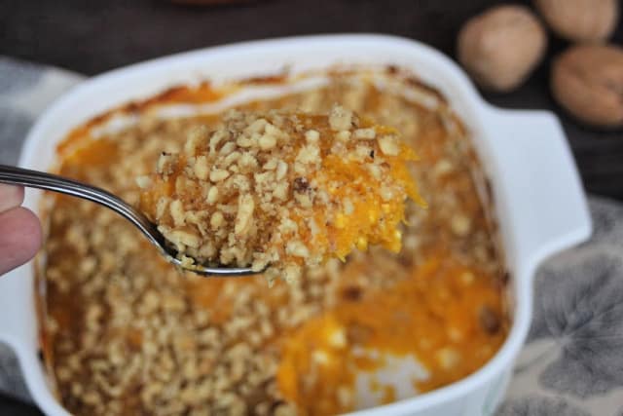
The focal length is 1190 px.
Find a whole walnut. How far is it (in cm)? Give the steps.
Pixel: (501, 47)
Endpoints: (467, 71), (537, 20)
Size in pixels = sqrt((537 - 467)**2 + (71 - 20)**2) = 87 px
True size ~ 3.6 cm
Distance = focal length * true size / size in pixels = 1190 * 3.6 / 87 = 49.2 cm
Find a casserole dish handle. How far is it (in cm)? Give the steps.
Pixel: (535, 184)
Endpoints: (518, 110), (549, 254)
Size in pixels = sqrt((549 - 518)**2 + (254 - 110)**2) = 147 px
True size ~ 5.3 cm
Distance = focal length * true size / size in pixels = 1190 * 5.3 / 147 = 42.9 cm
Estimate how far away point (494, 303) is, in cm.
43.8
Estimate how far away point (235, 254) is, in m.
0.368
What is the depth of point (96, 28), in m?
0.521
